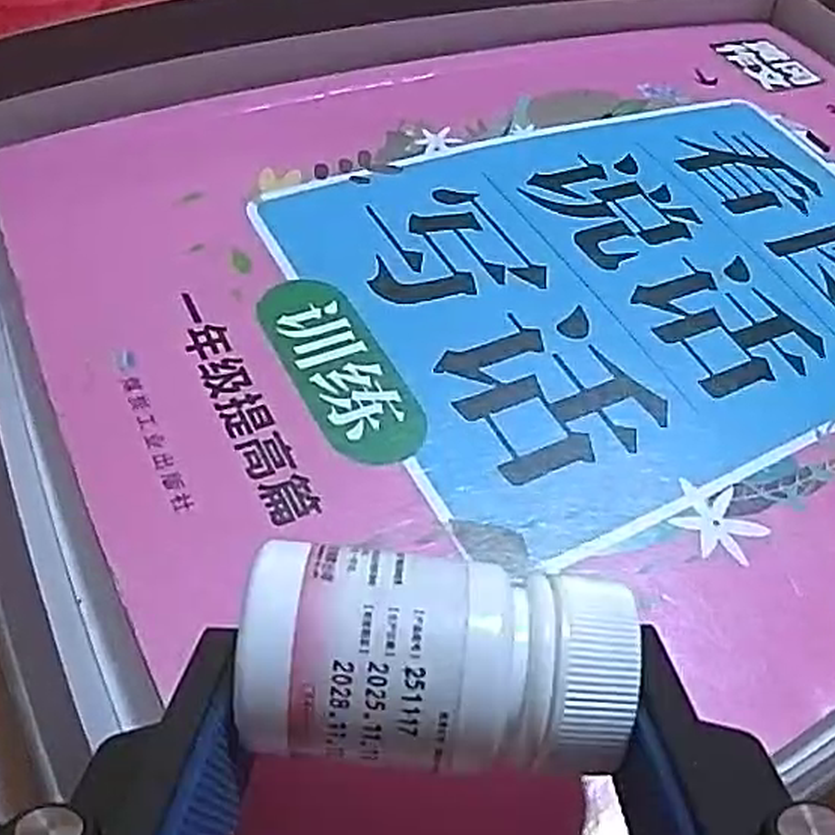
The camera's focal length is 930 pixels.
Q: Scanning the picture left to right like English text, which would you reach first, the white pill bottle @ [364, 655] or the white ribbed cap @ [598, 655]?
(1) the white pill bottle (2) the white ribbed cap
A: 1
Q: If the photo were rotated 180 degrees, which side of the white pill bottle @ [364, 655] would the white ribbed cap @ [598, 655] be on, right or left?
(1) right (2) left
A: 2
